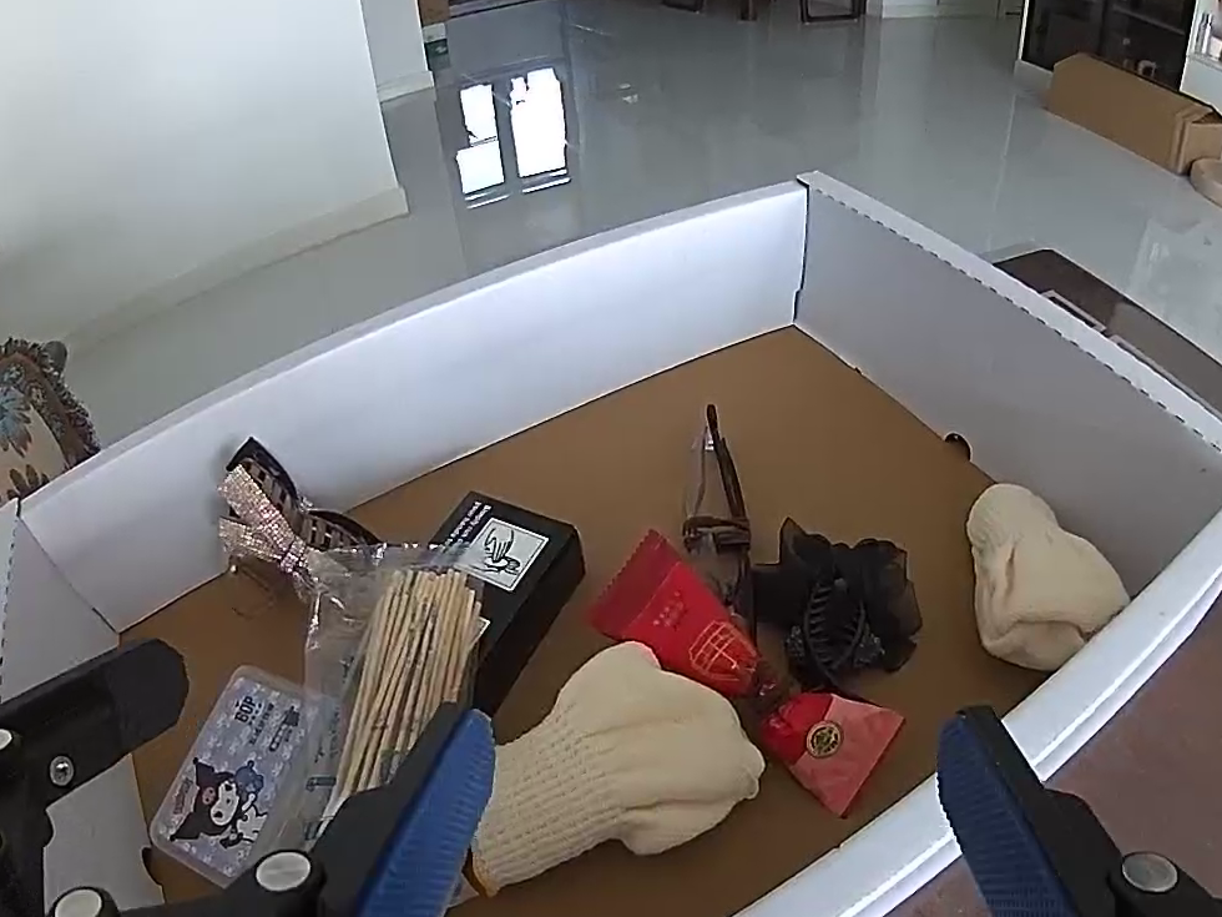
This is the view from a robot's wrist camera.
Along the image's horizontal, which way should someone push the cream glove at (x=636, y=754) to move it toward the red pouch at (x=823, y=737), right or left? -> right
If the camera were level and pointing due north, would the red pouch be toward the east or west? -> east
